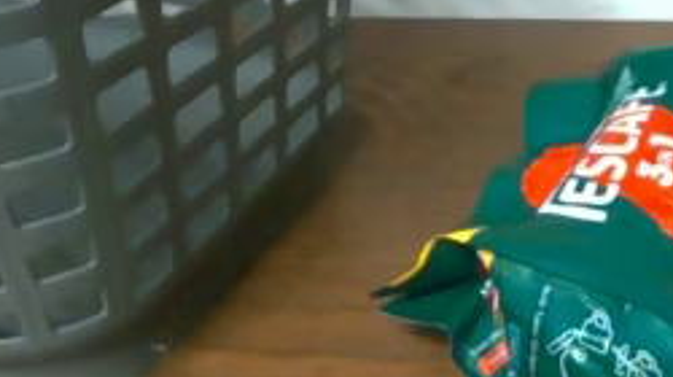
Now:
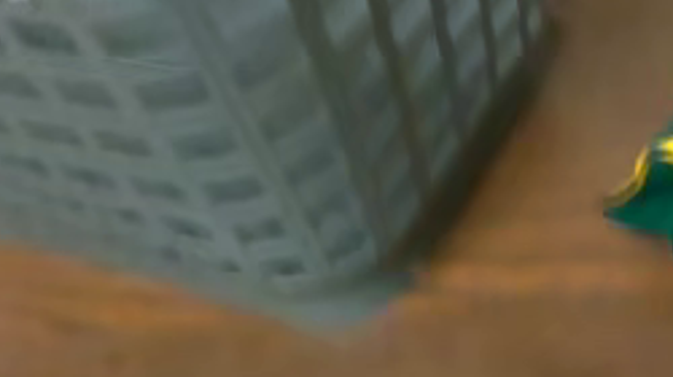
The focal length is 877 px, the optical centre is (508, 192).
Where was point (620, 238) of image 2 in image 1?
[396, 336]
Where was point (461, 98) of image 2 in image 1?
[240, 162]
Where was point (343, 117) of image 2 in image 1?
[91, 150]
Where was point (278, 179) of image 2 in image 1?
out of view
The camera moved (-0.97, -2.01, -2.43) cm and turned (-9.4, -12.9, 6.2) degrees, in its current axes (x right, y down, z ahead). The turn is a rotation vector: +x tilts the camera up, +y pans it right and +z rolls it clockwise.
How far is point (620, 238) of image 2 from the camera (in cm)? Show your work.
Match in image 1: (396, 336)
Lens distortion: small
Without the rotation = (396, 336) rotated by (9.4, 12.9, -6.2) degrees = (603, 191)
Disparity in y = 191 − 238 = -47 px
Pixels from centre = 191 − 192 = -1 px
Depth = (focal length × move down − pixels from centre × move ahead) / disparity = (877 × (-2.01) − (-1) × (-2.43)) / (-47) = (-1762.77 − 2.43) / (-47) = -1765.2 / (-47) = 37.6 cm
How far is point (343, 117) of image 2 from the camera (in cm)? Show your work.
Match in image 1: (91, 150)
Lens distortion: small
Without the rotation = (91, 150) rotated by (9.4, 12.9, -6.2) degrees = (299, 45)
Disparity in y = 45 − 117 = -72 px
Pixels from centre = 45 − 192 = -147 px
Depth = (focal length × move down − pixels from centre × move ahead) / disparity = (877 × (-2.01) − (-147) × (-2.43)) / (-72) = (-1762.77 − 357.21) / (-72) = -2119.98 / (-72) = 29.4 cm
